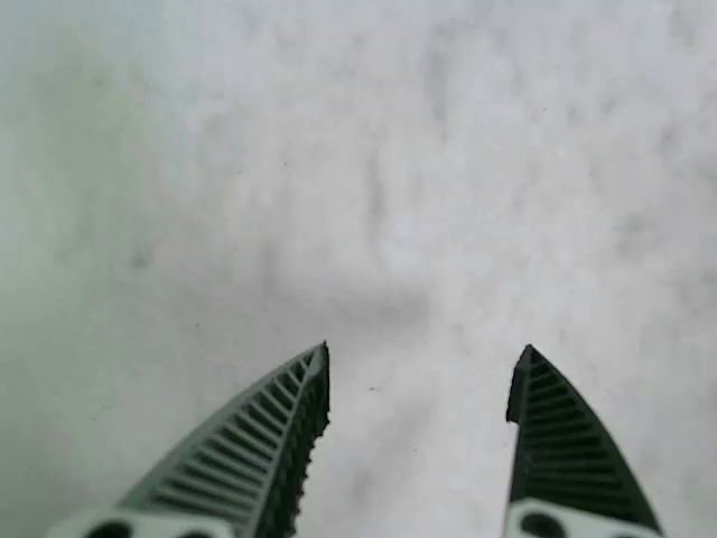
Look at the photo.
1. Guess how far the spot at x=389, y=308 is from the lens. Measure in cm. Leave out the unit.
15.6
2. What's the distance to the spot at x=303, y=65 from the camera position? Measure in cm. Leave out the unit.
16.0
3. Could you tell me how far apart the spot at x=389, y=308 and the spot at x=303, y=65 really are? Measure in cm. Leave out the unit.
8.1
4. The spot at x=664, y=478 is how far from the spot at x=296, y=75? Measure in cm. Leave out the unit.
16.3
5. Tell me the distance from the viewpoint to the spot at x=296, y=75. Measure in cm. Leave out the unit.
16.0
